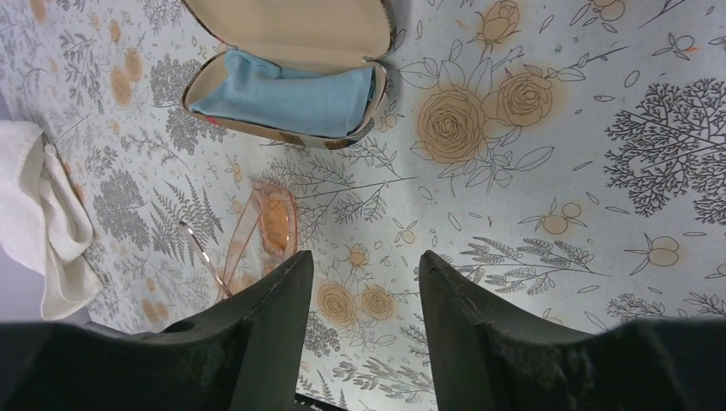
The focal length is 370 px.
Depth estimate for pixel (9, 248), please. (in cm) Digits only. 57.6
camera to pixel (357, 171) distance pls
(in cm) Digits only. 25.4
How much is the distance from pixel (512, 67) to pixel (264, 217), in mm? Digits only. 224
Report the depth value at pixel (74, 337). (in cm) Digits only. 3.4
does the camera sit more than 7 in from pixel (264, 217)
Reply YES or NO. YES.
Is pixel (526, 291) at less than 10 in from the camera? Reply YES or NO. YES.
